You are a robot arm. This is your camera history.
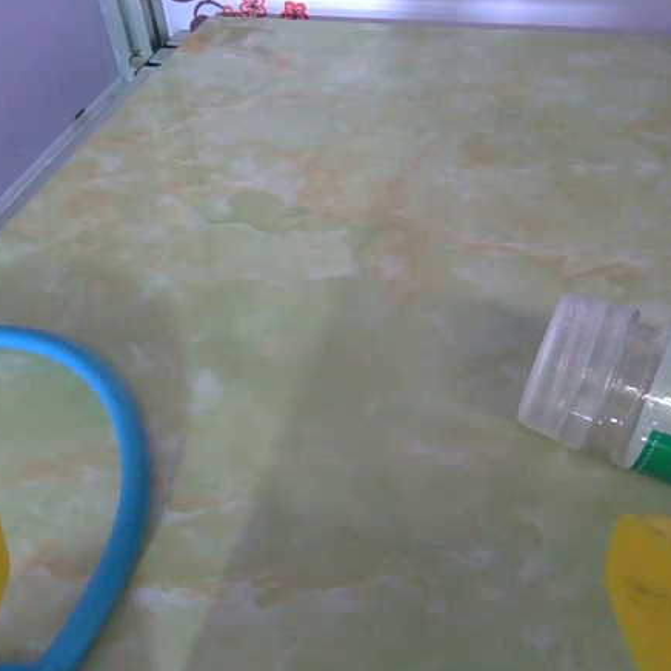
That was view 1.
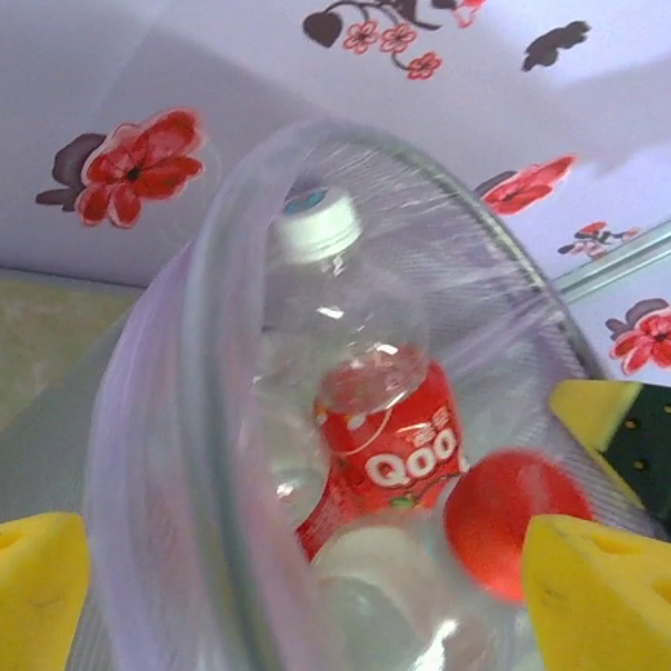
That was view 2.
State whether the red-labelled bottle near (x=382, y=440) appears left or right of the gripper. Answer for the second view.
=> Right
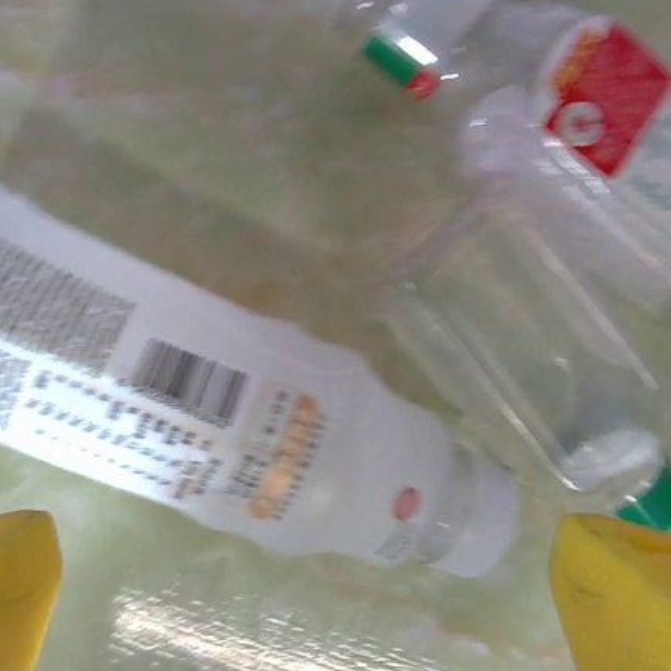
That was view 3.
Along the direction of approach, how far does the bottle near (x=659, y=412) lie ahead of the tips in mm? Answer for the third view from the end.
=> 49 mm
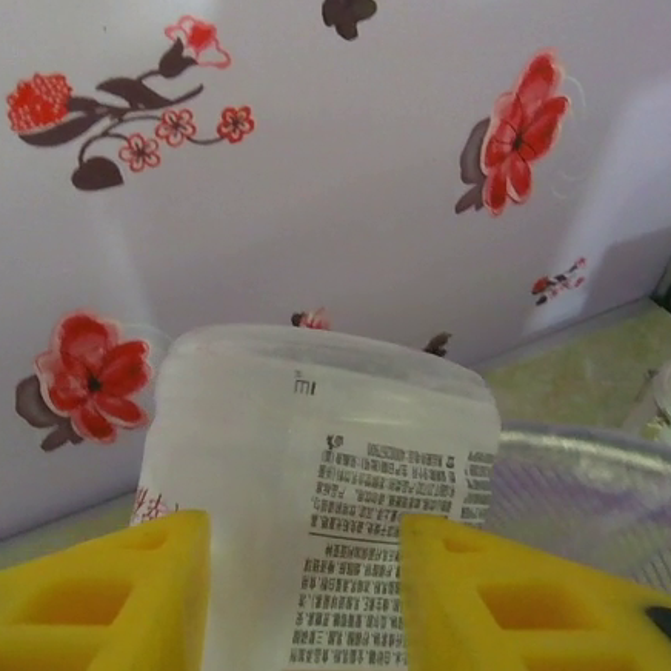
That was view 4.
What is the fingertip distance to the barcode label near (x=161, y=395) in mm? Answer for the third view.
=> 70 mm
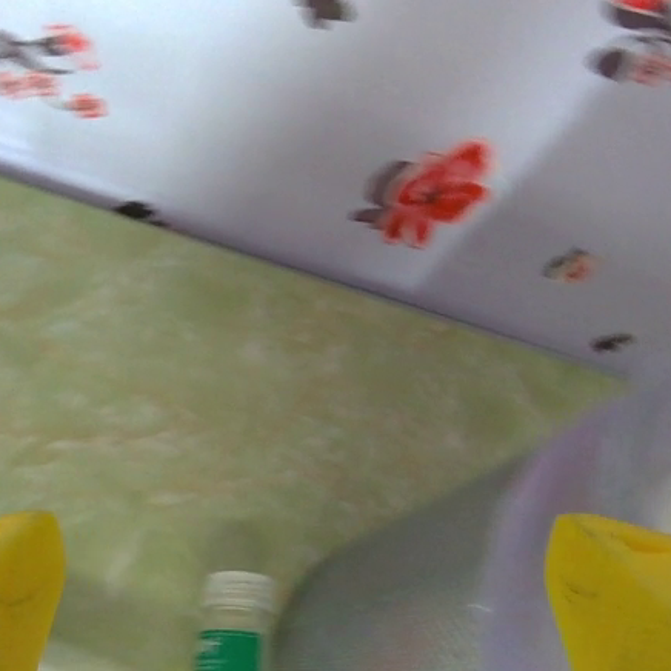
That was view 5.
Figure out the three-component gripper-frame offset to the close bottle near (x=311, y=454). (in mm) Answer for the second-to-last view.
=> Right: 1 mm, up: 2 mm, forward: 10 mm
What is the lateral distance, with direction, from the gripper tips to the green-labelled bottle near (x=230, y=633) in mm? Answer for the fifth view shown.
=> Left: 40 mm
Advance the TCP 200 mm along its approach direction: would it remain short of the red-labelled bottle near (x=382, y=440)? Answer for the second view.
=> No
